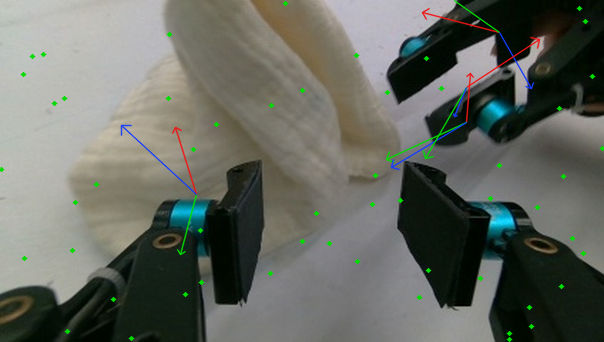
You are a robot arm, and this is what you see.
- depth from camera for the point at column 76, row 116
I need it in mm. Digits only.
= 195
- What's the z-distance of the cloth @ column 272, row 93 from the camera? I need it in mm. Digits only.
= 124
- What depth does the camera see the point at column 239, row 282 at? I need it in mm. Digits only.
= 73
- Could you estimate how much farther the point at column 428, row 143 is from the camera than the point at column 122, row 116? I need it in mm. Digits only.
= 62
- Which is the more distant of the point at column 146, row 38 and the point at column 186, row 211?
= point at column 146, row 38
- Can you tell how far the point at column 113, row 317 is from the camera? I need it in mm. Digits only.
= 56
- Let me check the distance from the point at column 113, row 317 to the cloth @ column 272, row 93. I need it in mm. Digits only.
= 92
